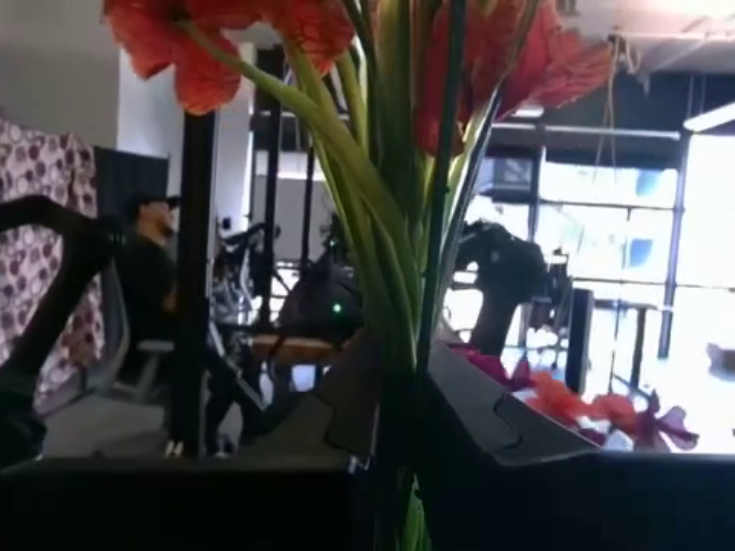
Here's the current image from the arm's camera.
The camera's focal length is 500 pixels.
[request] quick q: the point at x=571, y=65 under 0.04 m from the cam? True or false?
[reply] false
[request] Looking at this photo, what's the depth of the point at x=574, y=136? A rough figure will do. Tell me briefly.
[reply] The depth is 4.7 m.
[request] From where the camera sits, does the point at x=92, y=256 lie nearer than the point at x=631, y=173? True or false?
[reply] true
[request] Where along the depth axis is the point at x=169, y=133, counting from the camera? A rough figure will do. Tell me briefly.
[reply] 4.6 m.
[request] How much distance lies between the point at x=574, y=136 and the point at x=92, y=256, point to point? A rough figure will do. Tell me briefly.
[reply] The distance is about 4.8 m.
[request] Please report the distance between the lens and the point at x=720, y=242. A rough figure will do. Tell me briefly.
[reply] Depth: 4.4 m.
